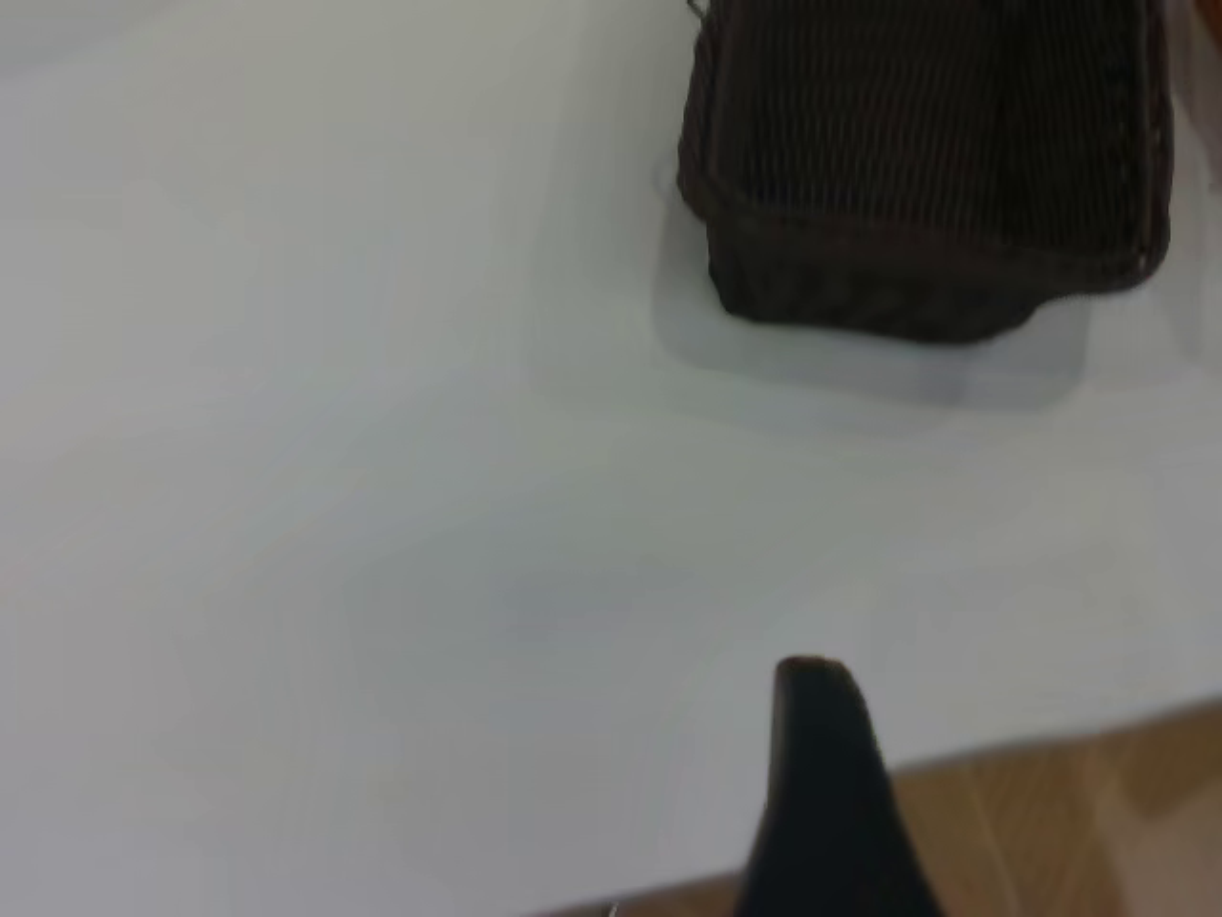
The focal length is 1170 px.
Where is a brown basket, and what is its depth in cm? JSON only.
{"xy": [923, 170], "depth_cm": 59.9}
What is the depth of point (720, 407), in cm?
55.0
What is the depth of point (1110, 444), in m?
0.538
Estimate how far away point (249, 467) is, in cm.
54.1
